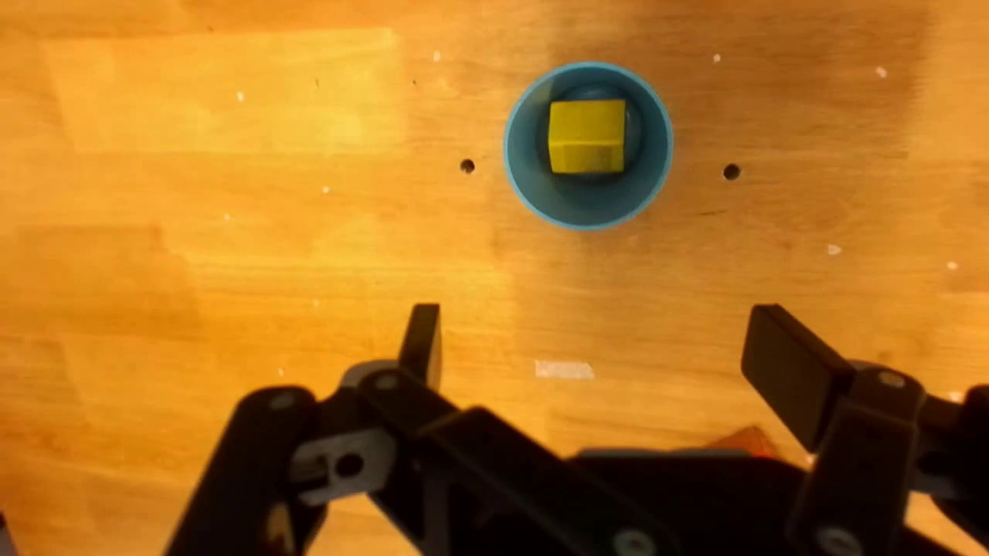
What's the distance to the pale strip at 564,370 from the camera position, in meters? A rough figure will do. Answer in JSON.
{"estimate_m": 0.41}
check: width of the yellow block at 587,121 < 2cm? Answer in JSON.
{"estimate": false}
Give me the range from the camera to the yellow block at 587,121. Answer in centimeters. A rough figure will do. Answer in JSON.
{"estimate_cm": 32}
